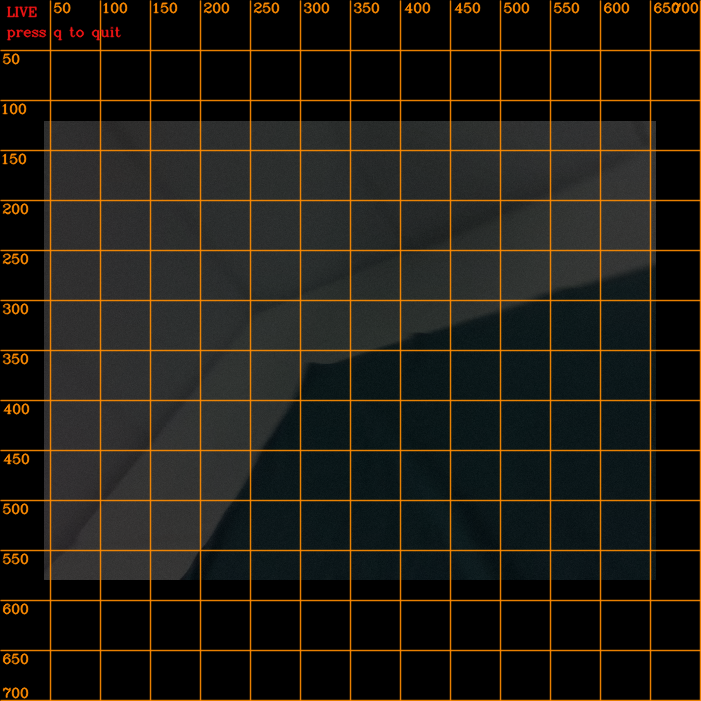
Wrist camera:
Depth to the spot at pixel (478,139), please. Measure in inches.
Maybe 33.8 inches.
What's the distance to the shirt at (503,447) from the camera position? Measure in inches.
19.1 inches, roughly.
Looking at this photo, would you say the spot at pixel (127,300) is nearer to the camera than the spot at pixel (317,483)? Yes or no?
No.
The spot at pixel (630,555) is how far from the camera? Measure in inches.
Somewhere near 13.8 inches.
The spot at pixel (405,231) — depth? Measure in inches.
Around 39.4 inches.
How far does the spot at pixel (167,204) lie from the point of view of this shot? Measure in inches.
Close to 44.9 inches.
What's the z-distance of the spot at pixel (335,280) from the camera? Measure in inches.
44.4 inches or so.
